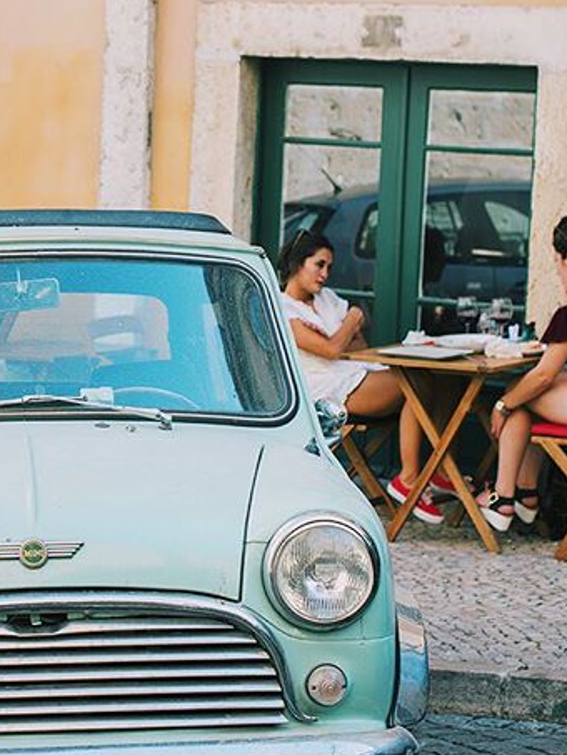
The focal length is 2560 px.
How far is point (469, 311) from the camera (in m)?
12.16
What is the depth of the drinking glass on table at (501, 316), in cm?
1184.4
